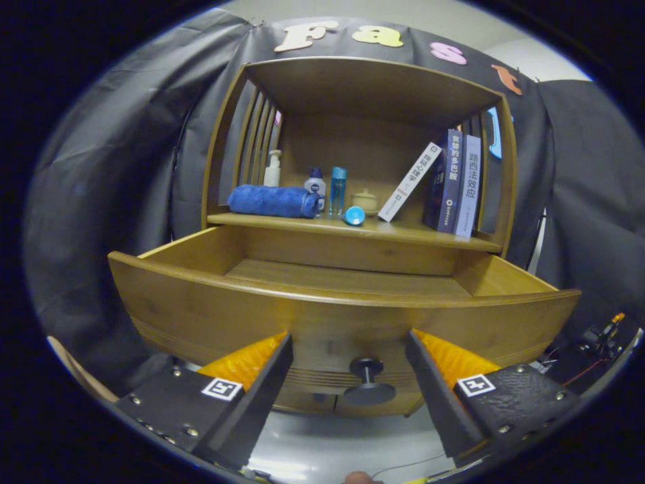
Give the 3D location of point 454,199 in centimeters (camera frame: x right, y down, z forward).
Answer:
(27.1, -10.5, 39.1)

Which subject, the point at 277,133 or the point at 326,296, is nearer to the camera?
the point at 326,296

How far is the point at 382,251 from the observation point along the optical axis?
0.445 m

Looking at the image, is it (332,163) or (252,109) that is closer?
(252,109)

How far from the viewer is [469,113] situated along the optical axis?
14.87 inches

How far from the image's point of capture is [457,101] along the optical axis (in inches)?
13.50

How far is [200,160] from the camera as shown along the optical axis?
61.4 centimetres

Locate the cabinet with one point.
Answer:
[238,134]

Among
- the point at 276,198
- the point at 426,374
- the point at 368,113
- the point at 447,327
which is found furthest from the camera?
the point at 368,113

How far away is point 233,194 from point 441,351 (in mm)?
410

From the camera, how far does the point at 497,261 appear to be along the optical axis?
0.284m

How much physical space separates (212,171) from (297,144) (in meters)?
0.381

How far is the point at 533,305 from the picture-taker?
0.390ft

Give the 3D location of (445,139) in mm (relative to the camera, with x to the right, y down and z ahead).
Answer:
(268, -275, 394)

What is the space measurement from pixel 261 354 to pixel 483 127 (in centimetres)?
60.8

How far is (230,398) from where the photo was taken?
2.28 inches

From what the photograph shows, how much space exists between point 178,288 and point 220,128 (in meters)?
0.319

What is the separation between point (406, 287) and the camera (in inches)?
14.85
